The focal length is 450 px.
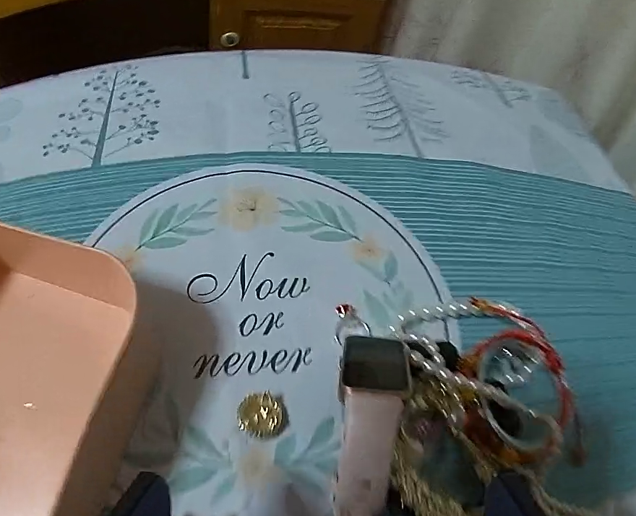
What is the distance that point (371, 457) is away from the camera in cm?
12.9

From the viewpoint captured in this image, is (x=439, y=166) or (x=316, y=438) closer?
(x=316, y=438)

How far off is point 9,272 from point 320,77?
25.6 cm

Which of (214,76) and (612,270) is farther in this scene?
(214,76)

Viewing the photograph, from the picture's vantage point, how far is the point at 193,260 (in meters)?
0.218

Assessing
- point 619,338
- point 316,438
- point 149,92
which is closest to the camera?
point 316,438

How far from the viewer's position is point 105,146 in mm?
262

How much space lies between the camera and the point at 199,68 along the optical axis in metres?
0.323

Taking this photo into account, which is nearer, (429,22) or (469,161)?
(469,161)

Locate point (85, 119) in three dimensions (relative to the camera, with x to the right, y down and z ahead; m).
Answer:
(-0.162, -0.108, 0.278)

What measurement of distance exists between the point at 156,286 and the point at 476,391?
15.5 centimetres

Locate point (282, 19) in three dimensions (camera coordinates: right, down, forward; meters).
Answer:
(-0.069, -0.489, 0.803)

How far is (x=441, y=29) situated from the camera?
2.024 ft

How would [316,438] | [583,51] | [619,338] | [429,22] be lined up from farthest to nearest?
[429,22]
[583,51]
[619,338]
[316,438]

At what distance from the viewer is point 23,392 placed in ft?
0.540

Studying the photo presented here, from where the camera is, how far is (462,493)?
167 mm

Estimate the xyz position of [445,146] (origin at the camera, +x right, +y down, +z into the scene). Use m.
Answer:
(0.089, -0.083, 0.302)

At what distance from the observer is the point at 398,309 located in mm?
216

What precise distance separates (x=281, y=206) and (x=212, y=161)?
55mm

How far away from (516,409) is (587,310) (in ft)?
0.347

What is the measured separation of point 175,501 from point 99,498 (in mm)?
31

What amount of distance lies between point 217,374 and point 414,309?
0.330 ft

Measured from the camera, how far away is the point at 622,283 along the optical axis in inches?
10.17
